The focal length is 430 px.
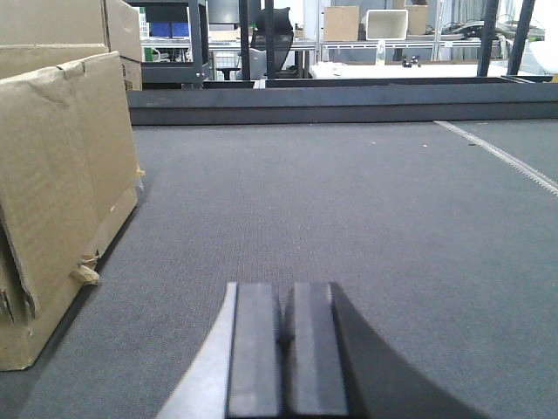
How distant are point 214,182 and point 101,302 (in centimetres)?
29.7

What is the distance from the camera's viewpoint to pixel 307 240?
1.544 ft

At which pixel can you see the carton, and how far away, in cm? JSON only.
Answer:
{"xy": [57, 184], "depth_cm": 33.3}

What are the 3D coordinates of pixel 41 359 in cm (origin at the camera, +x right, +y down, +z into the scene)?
(-17.1, 11.9, 31.4)

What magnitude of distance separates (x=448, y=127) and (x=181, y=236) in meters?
0.664

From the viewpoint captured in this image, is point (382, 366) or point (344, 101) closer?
point (382, 366)

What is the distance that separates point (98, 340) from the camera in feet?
1.088

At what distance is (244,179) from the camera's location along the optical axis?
0.650 meters

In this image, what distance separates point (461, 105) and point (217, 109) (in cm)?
55.0

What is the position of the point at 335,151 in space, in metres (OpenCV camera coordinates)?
(0.103, -0.077, 0.778)

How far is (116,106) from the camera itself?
479 mm

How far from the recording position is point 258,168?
2.295 feet

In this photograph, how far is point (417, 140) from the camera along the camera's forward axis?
2.719 feet

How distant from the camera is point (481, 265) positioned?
422mm

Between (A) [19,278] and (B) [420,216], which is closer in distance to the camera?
(A) [19,278]

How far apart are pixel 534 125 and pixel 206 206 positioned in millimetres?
746

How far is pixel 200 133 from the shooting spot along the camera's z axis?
0.899 metres

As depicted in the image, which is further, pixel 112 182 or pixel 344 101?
pixel 344 101
